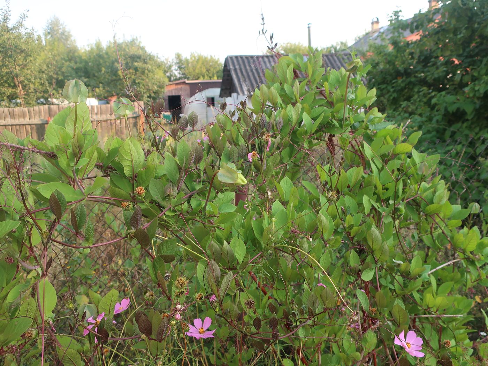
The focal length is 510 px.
> Identify the larger of the pink cosmos flower at (410, 343) and the green leaf at (61, 189). Return JSON.
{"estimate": "green leaf"}
> How far is the green leaf at (61, 189) from where the picture was taken (meters)? No need to be exact. Return JSON.
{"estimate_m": 0.92}
> Give me the depth of the pink cosmos flower at (410, 343). In meters, please. No need to be exact. Return JSON.
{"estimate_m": 1.05}
